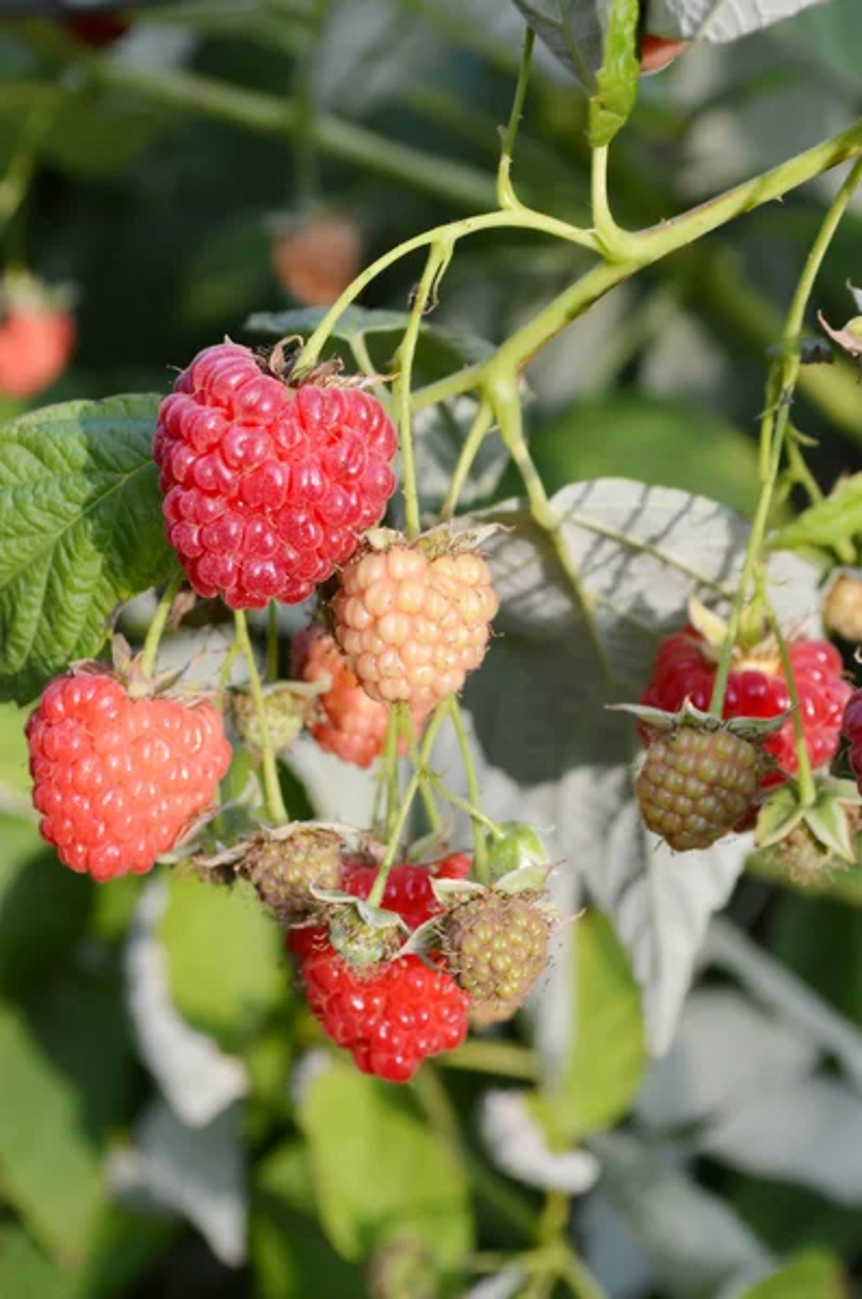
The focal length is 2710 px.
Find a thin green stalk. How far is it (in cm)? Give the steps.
Position in the image: (540, 505)
Endpoints: (492, 375), (609, 687)
Size in pixels = √((609 - 492)² + (687 - 375)²) = 333 px
True size ≈ 2.9 cm
Depth = focal length × true size / size in pixels = 2710 × 2.9 / 333 = 23.6 cm
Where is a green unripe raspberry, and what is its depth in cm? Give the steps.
Position in the image: (698, 784)
Endpoints: (648, 828), (748, 741)
Size in pixels = √((748 - 648)² + (828 - 741)²) = 133 px
True size ≈ 1.1 cm
Depth = focal length × true size / size in pixels = 2710 × 1.1 / 133 = 22.4 cm
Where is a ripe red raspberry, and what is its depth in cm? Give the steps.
Position in the image: (267, 477)
Endpoints: (228, 343), (304, 598)
Size in pixels = √((304 - 228)² + (598 - 343)²) = 266 px
True size ≈ 2.1 cm
Depth = focal length × true size / size in pixels = 2710 × 2.1 / 266 = 21.4 cm
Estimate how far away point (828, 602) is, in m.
0.26
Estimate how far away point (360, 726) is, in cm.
25.3
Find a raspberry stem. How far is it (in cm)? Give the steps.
Position in the image: (408, 373)
Endpoints: (410, 540), (432, 245)
Size in pixels = √((432 - 410)² + (540 - 245)²) = 296 px
True size ≈ 2.4 cm
Depth = focal length × true size / size in pixels = 2710 × 2.4 / 296 = 22.0 cm
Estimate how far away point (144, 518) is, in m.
0.23
